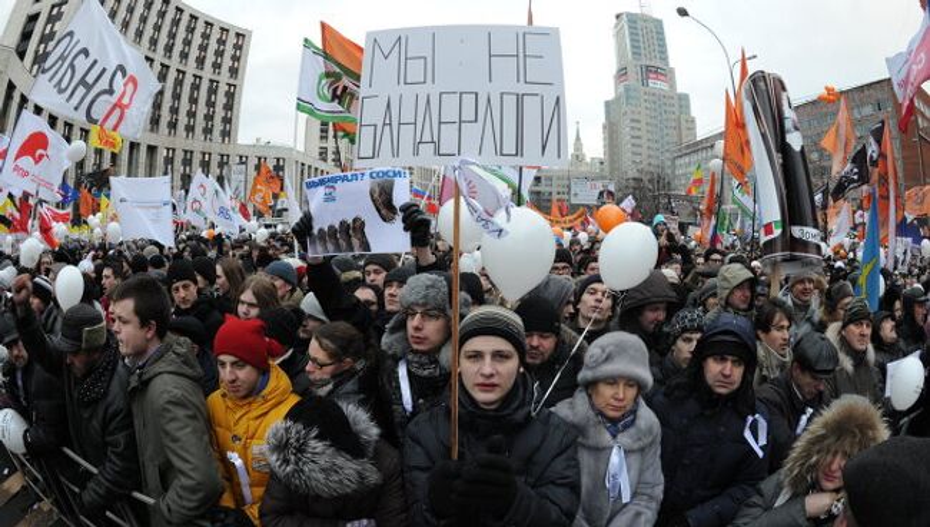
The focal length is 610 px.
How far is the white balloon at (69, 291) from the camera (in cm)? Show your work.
Endpoints: (67, 264), (67, 310)
True size: about 33.5 cm
Size in the image = 310 - 264 = 46 px
Distance = focal length * true size / size in the image = 610 * 33.5 / 46 = 444.2 cm
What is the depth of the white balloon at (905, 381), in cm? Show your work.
Endpoints: (907, 355), (903, 411)
True size: about 30.4 cm
Size in the image = sqrt((907 - 903)^2 + (411 - 355)^2) = 56 px
Distance = focal length * true size / size in the image = 610 * 30.4 / 56 = 331.1 cm
